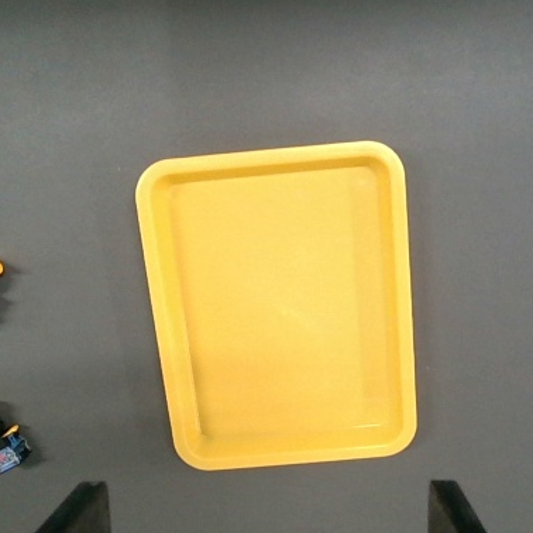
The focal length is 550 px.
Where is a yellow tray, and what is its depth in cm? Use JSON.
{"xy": [277, 250], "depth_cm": 57.5}
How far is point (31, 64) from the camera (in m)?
0.541
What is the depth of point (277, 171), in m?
0.552
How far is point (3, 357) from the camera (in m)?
0.611
